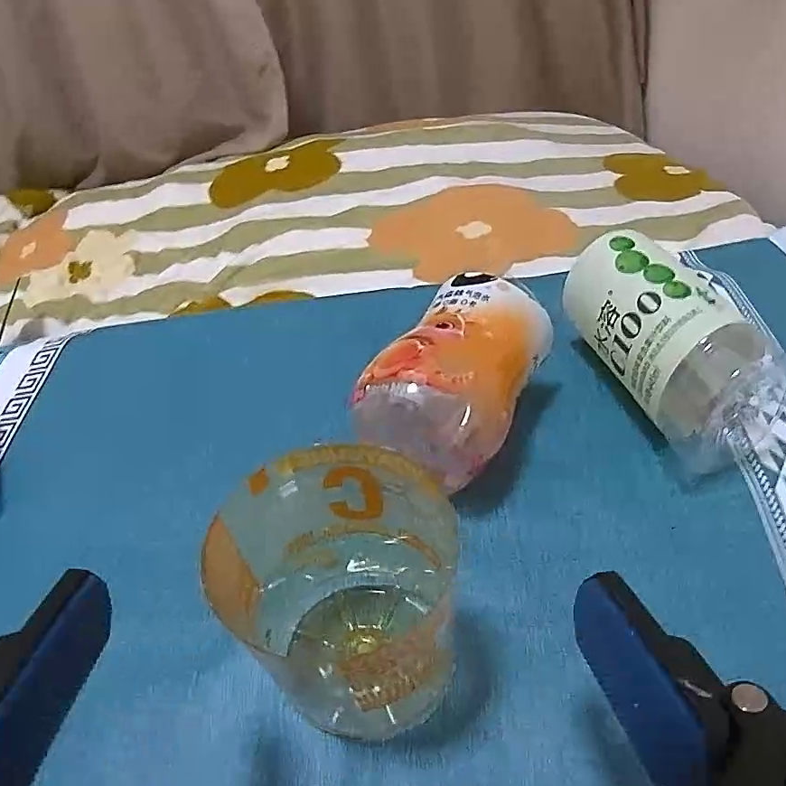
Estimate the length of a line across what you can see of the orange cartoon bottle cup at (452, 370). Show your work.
Real size: about 4.9 cm
Opposite edges: (398, 338), (514, 406)
Apparent size = sqrt((514 - 398)^2 + (406 - 338)^2) = 134 px
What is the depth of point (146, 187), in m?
1.061
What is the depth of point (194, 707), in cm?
17.5
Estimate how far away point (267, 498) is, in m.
0.130
